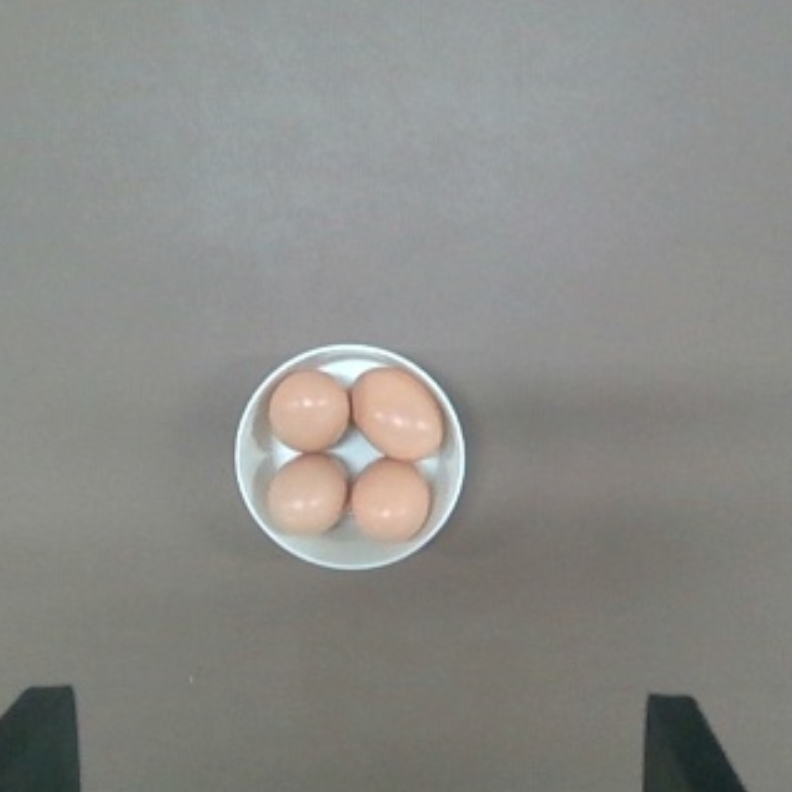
Operator: A snug case is made for the brown egg @ (396, 410) and another for the bowl @ (341, 548). Which case should the gripper reach for to store the brown egg @ (396, 410), the smaller box or the bigger box?
Robot: The smaller box
Operator: If the bowl @ (341, 548) were tagged 'small' and the brown egg @ (396, 410) tagged 'large', would the tags be wrong?
Robot: Yes
